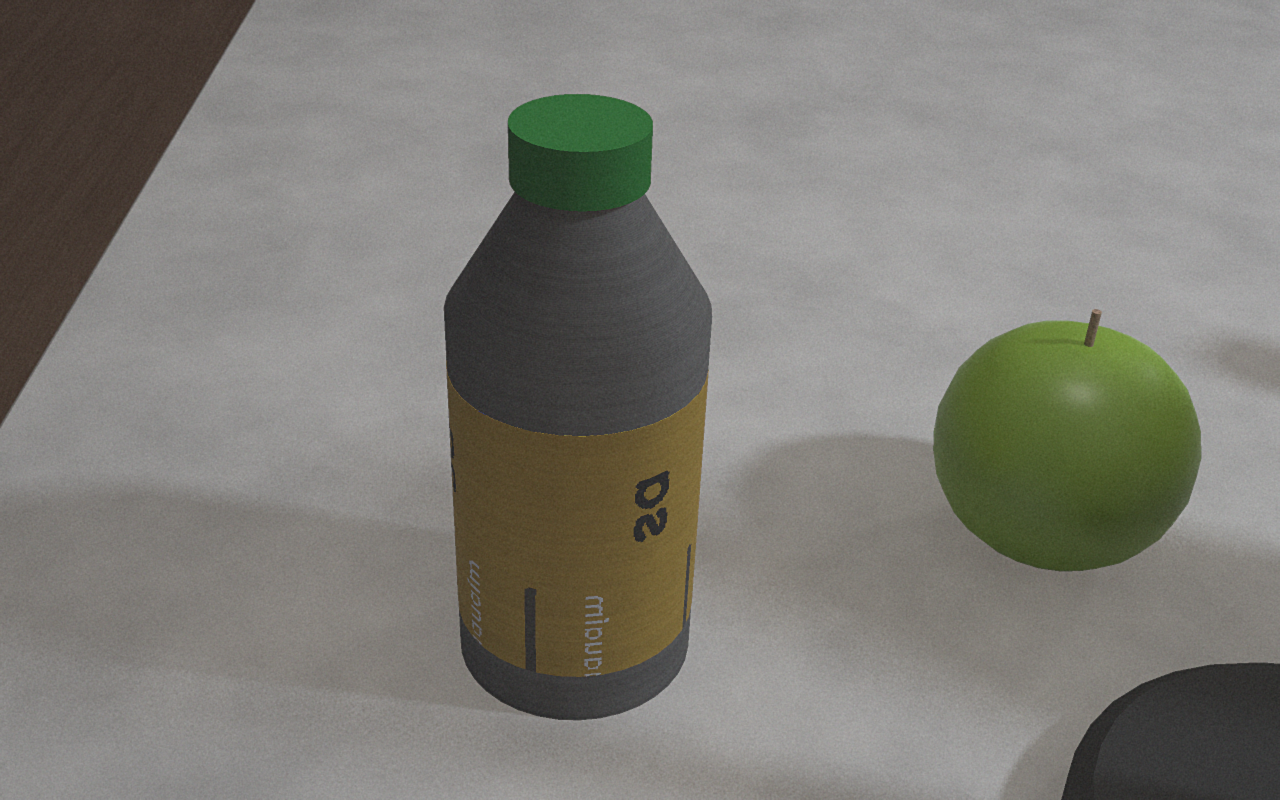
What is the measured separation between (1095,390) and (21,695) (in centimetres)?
28.0

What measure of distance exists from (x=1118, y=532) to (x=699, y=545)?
0.114m

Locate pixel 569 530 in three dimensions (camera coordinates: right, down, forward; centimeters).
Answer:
(-1.6, 2.9, 31.3)

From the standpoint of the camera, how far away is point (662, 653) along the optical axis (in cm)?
34.8

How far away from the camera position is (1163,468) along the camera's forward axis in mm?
363

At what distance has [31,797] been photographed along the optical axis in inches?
12.68

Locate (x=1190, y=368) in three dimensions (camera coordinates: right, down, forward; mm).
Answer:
(192, -11, 492)

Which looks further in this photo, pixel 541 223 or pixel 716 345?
pixel 716 345

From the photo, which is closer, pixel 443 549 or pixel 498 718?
pixel 498 718

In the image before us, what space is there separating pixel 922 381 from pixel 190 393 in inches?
9.55

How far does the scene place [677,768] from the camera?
336mm

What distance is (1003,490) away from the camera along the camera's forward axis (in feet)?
1.213

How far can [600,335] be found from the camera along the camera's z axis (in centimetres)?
29.1

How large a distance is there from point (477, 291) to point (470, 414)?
0.091 ft

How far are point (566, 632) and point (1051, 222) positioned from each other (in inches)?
13.34

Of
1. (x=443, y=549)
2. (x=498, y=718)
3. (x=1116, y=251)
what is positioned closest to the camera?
(x=498, y=718)

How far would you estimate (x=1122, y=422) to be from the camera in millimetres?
360

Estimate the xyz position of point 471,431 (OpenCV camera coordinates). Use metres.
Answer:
(-0.037, 0.007, 0.311)

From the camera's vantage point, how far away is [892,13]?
2.603 ft

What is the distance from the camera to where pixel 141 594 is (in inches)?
14.93

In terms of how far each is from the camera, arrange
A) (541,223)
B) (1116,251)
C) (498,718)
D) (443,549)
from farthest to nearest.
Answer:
1. (1116,251)
2. (443,549)
3. (498,718)
4. (541,223)

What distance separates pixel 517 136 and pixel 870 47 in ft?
1.652

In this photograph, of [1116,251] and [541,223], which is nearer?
[541,223]
